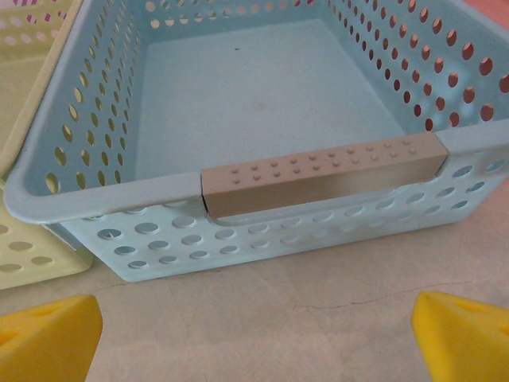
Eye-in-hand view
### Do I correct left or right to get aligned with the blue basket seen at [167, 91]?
I'd say left.

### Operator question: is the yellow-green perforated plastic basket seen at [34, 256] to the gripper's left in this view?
yes

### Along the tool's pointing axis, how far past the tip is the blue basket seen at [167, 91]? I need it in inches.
About 8.5 inches along the axis.

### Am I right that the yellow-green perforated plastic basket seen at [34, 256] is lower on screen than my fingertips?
No.

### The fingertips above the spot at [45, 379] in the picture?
Yes.

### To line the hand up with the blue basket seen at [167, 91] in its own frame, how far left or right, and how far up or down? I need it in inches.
Go 3.0 inches left and 1.2 inches up.

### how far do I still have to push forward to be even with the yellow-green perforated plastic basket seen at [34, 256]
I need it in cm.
I'd say 4.9 centimeters.

